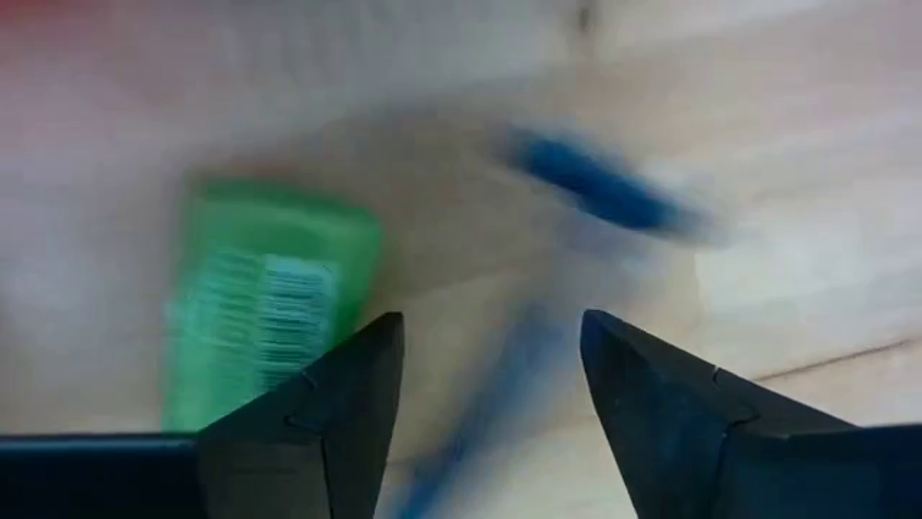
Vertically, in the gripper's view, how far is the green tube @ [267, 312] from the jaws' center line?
Up 14 millimetres.
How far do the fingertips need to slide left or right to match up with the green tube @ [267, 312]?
Left 48 millimetres.
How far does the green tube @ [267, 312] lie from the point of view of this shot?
91 millimetres.
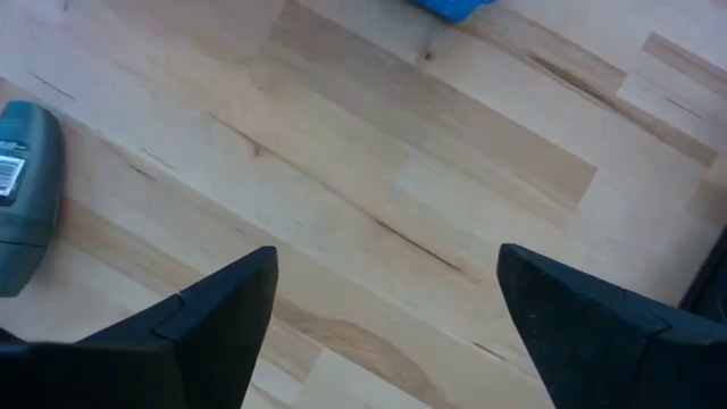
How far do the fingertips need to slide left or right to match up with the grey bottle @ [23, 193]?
Left 202 millimetres.
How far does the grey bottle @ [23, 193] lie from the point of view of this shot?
207 millimetres.
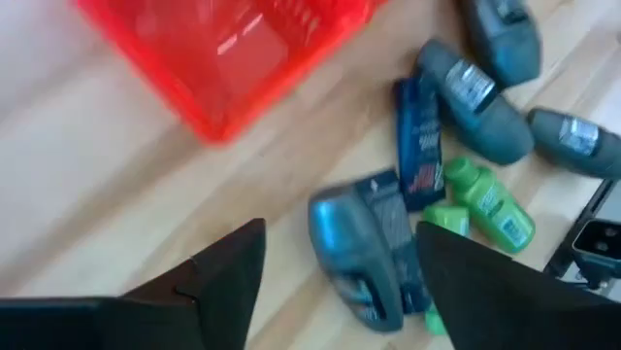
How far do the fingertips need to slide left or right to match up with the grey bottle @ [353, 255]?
Right 16 millimetres.
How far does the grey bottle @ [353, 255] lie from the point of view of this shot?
203 millimetres.
